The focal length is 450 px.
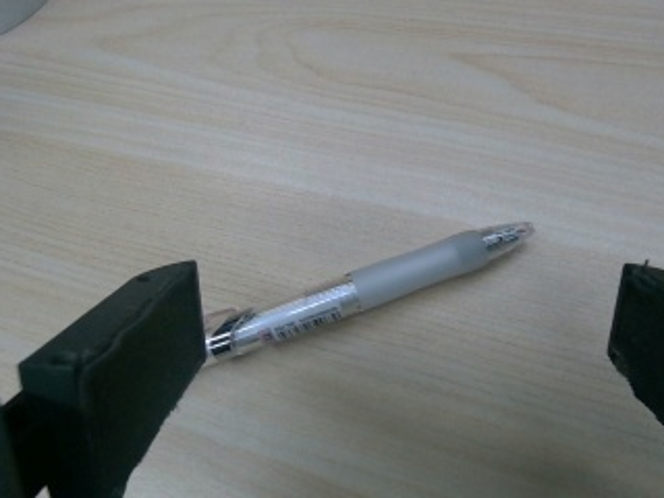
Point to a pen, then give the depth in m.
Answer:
(370, 291), 0.130 m

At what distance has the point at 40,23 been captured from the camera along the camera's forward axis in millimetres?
224

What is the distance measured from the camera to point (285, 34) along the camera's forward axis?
0.191 meters

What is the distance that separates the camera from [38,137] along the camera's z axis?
0.193 meters

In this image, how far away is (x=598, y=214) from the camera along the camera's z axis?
0.439 ft

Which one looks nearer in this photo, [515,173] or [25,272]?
[515,173]

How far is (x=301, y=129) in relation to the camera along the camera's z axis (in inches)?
6.65

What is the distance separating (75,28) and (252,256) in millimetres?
155

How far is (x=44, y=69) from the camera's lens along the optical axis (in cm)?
21.0

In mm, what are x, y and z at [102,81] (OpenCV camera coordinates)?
(-97, -71, 199)

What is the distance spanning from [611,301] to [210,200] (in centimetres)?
13.4

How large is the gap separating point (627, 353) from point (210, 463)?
109 millimetres

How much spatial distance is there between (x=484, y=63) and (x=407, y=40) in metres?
0.032

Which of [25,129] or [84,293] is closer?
[84,293]

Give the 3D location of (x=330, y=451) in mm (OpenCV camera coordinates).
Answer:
(0, 55, 123)

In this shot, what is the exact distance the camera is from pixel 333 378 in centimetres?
13.1

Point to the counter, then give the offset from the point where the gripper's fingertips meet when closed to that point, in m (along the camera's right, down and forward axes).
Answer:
(447,106), offset (0.024, -0.058, 0.049)

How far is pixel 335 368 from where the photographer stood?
13.2 centimetres

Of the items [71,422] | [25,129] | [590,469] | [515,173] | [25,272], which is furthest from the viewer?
[25,129]
